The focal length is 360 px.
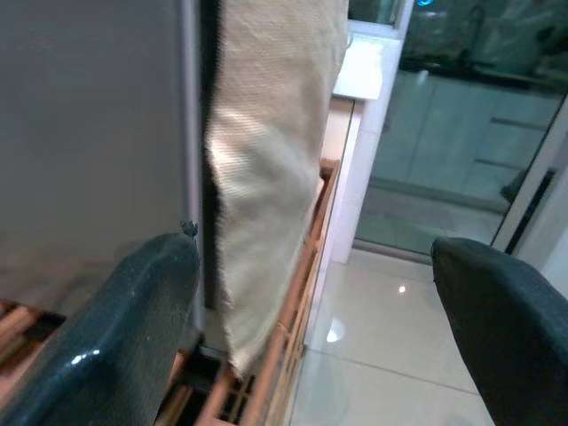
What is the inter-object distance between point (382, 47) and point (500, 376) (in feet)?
3.654

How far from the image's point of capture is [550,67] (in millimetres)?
1054

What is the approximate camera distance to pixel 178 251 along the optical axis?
0.266 ft

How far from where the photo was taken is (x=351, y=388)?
0.932 metres

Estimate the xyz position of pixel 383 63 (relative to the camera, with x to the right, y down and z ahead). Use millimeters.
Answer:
(288, -432, 1027)

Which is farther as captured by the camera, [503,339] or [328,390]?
[328,390]

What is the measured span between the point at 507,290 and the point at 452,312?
2.0cm

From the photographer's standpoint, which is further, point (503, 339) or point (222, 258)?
point (222, 258)

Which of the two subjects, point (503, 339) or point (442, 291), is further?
point (442, 291)

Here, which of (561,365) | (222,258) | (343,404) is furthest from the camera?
(343,404)

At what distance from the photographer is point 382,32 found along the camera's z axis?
1.048 m

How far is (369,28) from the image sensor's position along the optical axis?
3.460ft

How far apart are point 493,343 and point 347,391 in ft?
3.164

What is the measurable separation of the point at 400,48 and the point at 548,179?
66.8cm

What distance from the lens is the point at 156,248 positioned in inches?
3.16

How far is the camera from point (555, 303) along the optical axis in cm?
6.4

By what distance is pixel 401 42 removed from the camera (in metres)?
1.033

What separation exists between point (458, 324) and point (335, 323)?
3.470 feet

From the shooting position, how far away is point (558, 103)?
1089 millimetres

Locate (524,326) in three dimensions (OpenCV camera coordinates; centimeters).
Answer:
(4.4, 2.0, 6.5)

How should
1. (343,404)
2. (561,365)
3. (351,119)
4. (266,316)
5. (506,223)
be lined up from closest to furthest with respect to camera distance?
(561,365) < (266,316) < (351,119) < (343,404) < (506,223)

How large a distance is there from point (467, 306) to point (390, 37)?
1.133 meters

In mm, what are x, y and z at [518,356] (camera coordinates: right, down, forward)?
(43, 26, 66)
